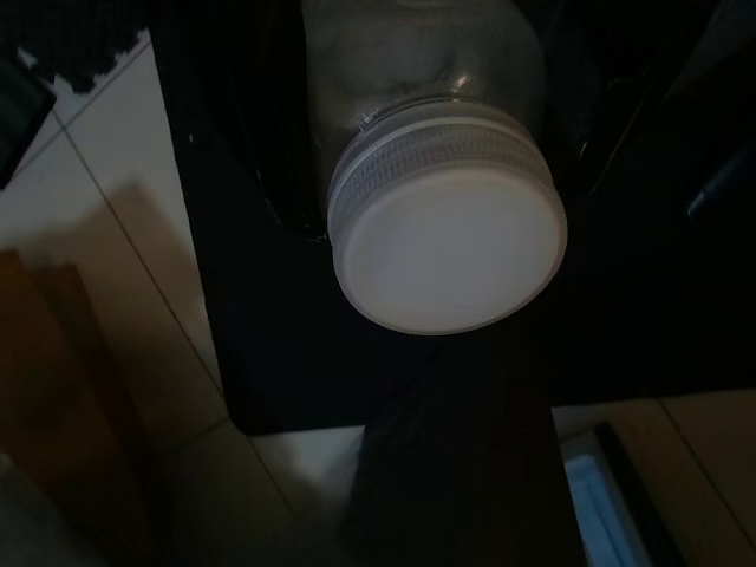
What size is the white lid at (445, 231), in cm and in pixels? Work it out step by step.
Actual size ≈ 3.6 cm
Opposite edges: (400, 111), (481, 325)
Size in the image = √((481 - 400)² + (325 - 111)²) = 229 px
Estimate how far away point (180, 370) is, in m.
0.773
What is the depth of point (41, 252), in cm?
81.1
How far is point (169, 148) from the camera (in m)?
0.712
